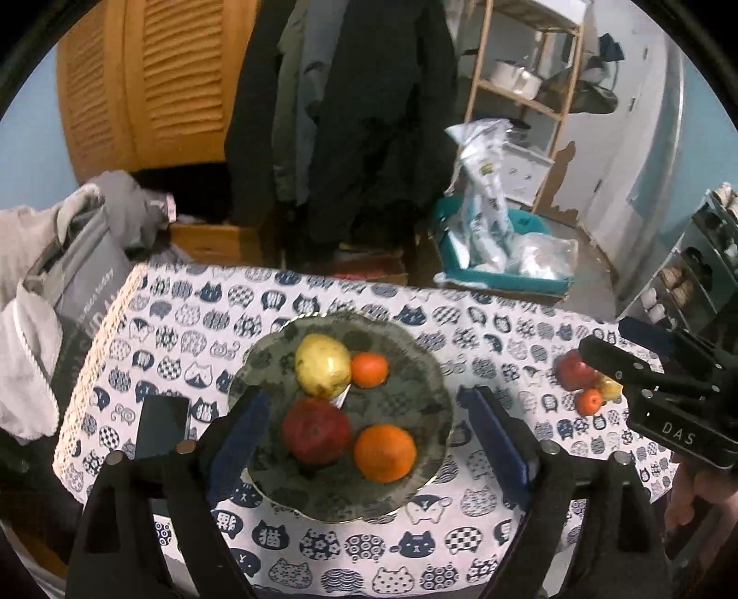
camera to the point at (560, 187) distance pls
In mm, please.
1391 mm
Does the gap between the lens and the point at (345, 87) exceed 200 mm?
Yes
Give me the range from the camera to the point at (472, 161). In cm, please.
44.8 cm
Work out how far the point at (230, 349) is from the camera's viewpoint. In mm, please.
354 mm
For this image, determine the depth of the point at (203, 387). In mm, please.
316 mm
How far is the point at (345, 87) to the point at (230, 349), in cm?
44.7 cm
